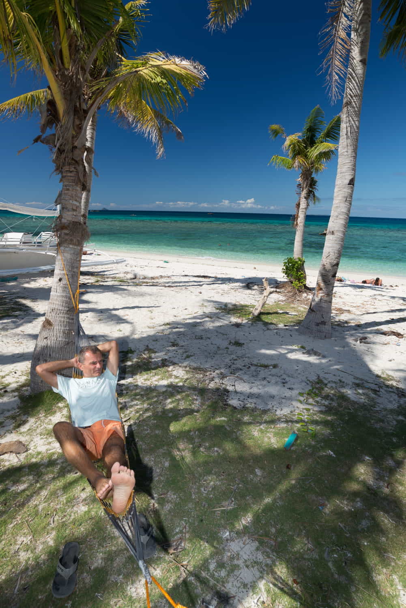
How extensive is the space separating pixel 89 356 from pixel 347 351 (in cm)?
448

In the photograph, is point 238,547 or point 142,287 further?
point 142,287

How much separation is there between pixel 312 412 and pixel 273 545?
1.75 metres

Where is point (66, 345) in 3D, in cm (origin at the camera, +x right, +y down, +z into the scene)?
(-177, 54, 379)

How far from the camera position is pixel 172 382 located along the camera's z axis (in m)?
4.09

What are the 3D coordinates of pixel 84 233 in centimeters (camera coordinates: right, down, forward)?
(-154, -92, 379)

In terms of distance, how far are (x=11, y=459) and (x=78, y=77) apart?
13.8 ft

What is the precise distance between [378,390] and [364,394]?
0.26m

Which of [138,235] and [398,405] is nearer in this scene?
[398,405]

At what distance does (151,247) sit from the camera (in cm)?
2795

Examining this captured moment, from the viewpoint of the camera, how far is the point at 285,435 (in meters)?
3.12

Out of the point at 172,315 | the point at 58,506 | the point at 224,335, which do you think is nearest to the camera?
the point at 58,506

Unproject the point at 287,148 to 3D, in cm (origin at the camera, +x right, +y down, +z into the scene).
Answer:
(290, -533, 1002)

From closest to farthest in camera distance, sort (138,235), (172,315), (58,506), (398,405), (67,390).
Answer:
(58,506) → (67,390) → (398,405) → (172,315) → (138,235)

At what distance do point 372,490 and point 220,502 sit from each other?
1318 mm

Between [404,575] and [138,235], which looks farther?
[138,235]

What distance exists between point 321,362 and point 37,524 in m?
4.20

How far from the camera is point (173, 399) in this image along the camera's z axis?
372cm

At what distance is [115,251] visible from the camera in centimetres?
2386

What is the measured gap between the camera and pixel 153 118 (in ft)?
26.4

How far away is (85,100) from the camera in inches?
152

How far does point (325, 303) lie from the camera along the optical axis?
18.9ft

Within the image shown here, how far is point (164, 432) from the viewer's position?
3107 mm
